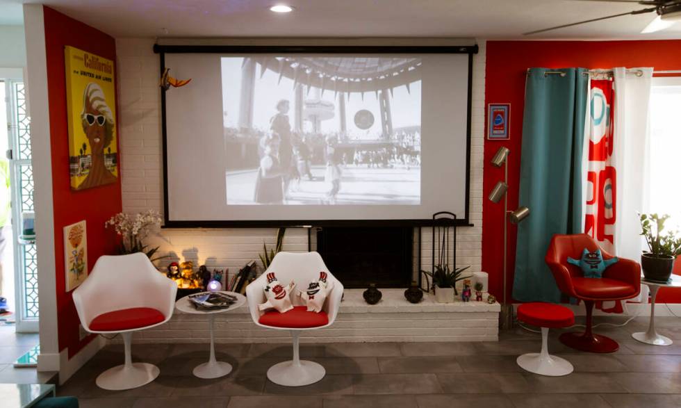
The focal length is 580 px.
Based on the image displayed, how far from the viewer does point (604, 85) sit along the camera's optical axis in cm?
526

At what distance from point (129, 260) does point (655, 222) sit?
466 cm

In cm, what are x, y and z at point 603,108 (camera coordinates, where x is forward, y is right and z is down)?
(528, 239, -87)

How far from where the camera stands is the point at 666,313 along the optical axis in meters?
5.56

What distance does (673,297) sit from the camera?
5.57 meters

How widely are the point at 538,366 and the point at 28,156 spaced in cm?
449

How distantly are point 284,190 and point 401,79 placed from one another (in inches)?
56.9

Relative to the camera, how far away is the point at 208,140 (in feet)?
17.0

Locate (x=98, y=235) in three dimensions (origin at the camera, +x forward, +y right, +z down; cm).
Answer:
(474, -198, 26)

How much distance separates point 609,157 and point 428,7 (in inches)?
96.1

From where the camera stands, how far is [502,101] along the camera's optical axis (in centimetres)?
529

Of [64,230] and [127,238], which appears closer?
[64,230]

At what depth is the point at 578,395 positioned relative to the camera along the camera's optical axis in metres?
3.91

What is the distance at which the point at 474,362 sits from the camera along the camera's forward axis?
4.50 metres

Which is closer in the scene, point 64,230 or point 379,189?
point 64,230

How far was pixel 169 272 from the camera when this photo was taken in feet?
16.7

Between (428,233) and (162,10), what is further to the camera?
(428,233)

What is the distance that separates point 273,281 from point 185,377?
938 millimetres

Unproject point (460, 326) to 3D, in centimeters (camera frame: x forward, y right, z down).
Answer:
(496, 102, 104)

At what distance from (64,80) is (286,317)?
231cm

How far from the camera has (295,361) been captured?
14.0 ft
